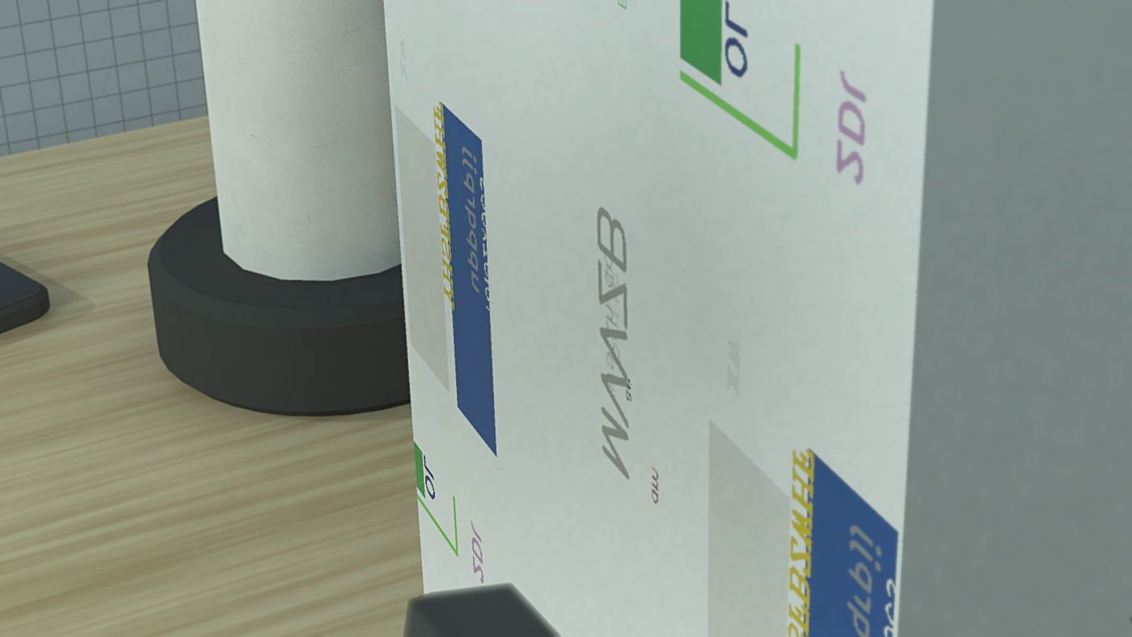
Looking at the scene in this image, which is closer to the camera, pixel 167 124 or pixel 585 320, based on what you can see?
pixel 585 320

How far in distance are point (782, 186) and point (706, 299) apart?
31mm

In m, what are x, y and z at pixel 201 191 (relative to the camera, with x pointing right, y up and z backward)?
(-0.135, 0.047, -0.756)

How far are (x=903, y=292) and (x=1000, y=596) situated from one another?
0.045 metres

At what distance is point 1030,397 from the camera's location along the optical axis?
23.2cm

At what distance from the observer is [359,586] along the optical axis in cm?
52.0

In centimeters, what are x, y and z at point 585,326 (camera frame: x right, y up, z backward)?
(0.3, -0.1, -31.7)

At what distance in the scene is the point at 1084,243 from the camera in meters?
0.226

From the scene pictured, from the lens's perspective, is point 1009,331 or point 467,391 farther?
point 467,391

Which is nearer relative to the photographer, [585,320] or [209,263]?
[585,320]

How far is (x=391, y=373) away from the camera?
1.948ft

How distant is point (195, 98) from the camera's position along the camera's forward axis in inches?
41.87

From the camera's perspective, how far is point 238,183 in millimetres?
597

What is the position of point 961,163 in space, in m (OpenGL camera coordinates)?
(0.042, 0.016, -0.215)

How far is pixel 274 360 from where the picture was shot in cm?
58.8

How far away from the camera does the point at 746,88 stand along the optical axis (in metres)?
0.248

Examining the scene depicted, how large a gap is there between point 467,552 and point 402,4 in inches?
4.30

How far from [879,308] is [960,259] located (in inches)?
0.48

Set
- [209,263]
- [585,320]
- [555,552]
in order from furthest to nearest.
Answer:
1. [209,263]
2. [555,552]
3. [585,320]

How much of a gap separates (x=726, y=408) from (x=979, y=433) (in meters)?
0.049

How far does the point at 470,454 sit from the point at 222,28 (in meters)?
0.229

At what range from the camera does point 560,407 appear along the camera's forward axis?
1.101ft

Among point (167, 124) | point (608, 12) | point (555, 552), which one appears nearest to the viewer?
point (608, 12)
